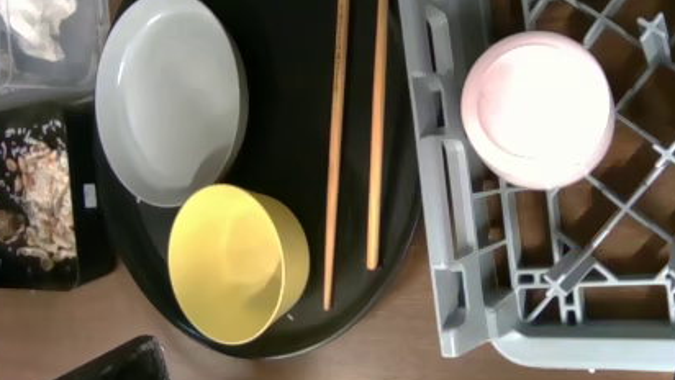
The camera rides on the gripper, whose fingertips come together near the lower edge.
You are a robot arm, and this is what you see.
**Question:** Where along the depth axis is the pink cup, counting from the camera, in inches? Leave out the unit.
**Answer:** 8.2

**Question:** For a straight-on approach to the pink cup, what lateral and vertical repositioning does the gripper need first, in inches?
**Answer:** right: 1.8, up: 0.3

